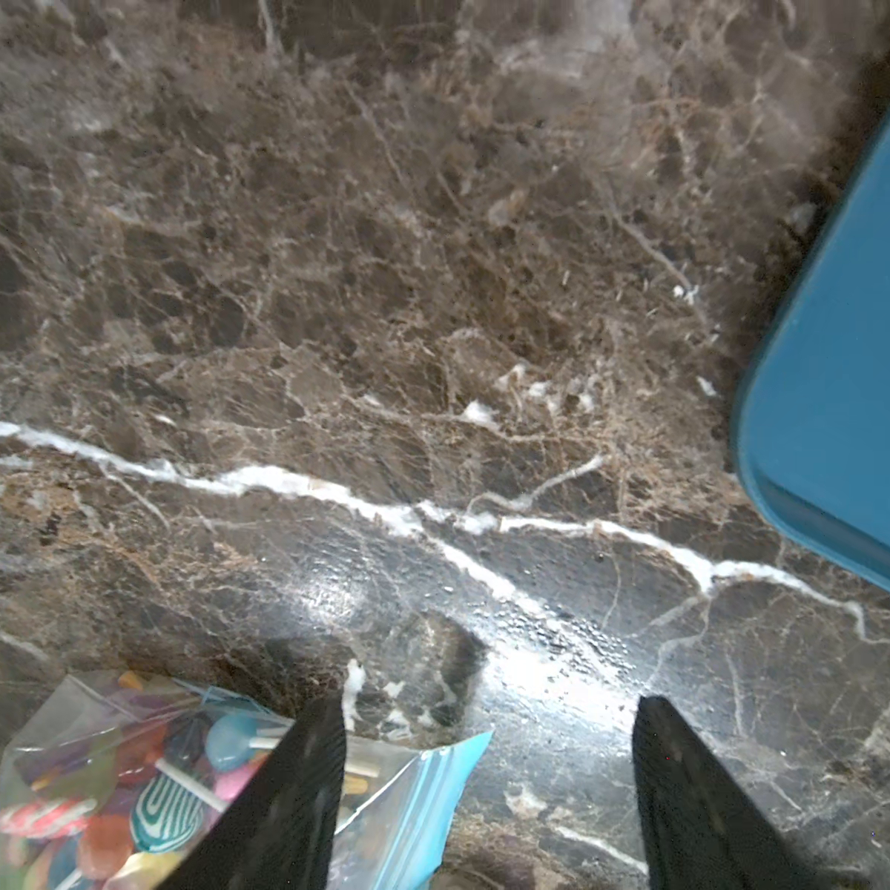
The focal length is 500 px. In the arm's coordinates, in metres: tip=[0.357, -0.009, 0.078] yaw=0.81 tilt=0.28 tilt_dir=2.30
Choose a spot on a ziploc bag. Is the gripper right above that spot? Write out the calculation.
Ziploc bag: at (134, 755)
Spot straight below the gripper: (481, 568)
Gap right in the image ≈ -0.101 m
Gap up in the image ≈ -0.042 m
Image right, in the arm's axes = (cos(yaw), sin(yaw)) = (cos(0.81), sin(0.81)) = (0.689, 0.724)
Image up, in the arm's axes = (-sin(yaw), cos(yaw)) = (-0.724, 0.689)
Move = gap right · image right + gap up · image up = -0.101 · (0.689, 0.724) + (-0.042) · (-0.724, 0.689) = (-0.039, -0.102) m
New position = tip + move = (0.357, -0.009) + (-0.039, -0.102) = (0.318, -0.111) m
Length of the move = √((-0.039)² + (-0.102)²) = 0.109 m
Lined up (within 0.02 m)? 0.109 ≥ 0.02, so no
